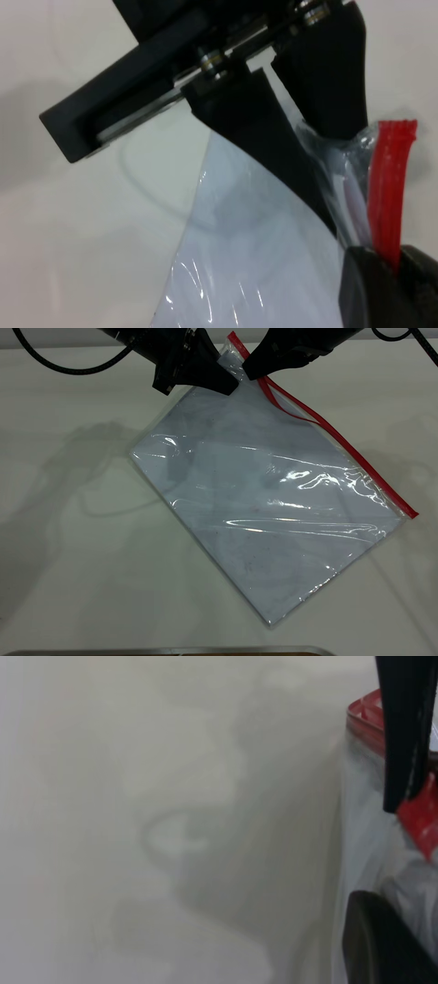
Q: How far off is pixel x=86, y=206 from pixel x=253, y=291? In meters, please. Answer in a sentence.
A: Pixel x=86, y=206 lies at a distance from pixel x=253, y=291 of about 0.15 m.
Q: How far away does pixel x=52, y=76 sit from the point where this was shot? In meters, please. Answer in a sentence.
A: Pixel x=52, y=76 appears at a camera distance of 0.40 m.
Q: From this vantage point, how far off is pixel x=253, y=291? In meters, please. Answer in a sentence.
A: The distance between the lens and pixel x=253, y=291 is 0.27 m.
Q: Measure pixel x=52, y=76 to pixel x=406, y=50, straight line. In meters, please. Answer in a sentence.
A: The segment joining pixel x=52, y=76 and pixel x=406, y=50 has a length of 0.31 m.
Q: In terms of depth, which comes first from the camera: pixel x=406, y=50 or pixel x=71, y=78? Answer in a sentence.
A: Between pixel x=406, y=50 and pixel x=71, y=78, the lens is nearest to pixel x=406, y=50.
Q: Say the depth of pixel x=187, y=144. In meters, please. Answer in a sentence.
A: In camera coordinates, pixel x=187, y=144 has a depth of 0.32 m.
